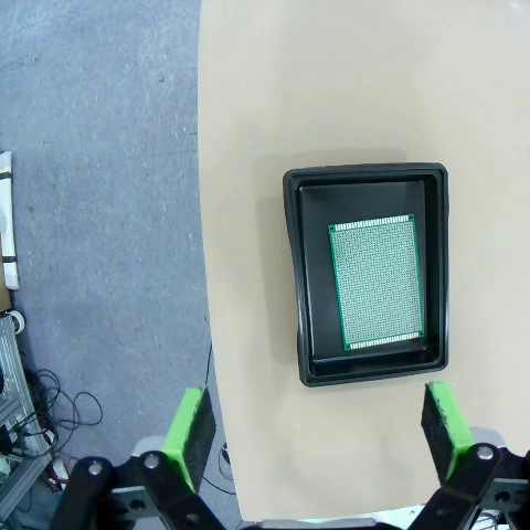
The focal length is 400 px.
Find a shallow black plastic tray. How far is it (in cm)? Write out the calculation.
Location: (324, 198)
Edges: (364, 164), (377, 378)
Apparent span = sqrt((377 - 364)**2 + (378 - 164)**2) = 214 px
True span ~ 18.9 cm
Depth = focal length * true span / apparent span = 400 * 18.9 / 214 = 35.3 cm
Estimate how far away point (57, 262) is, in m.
1.154
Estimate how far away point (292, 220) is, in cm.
31.5
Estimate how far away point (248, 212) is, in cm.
34.2
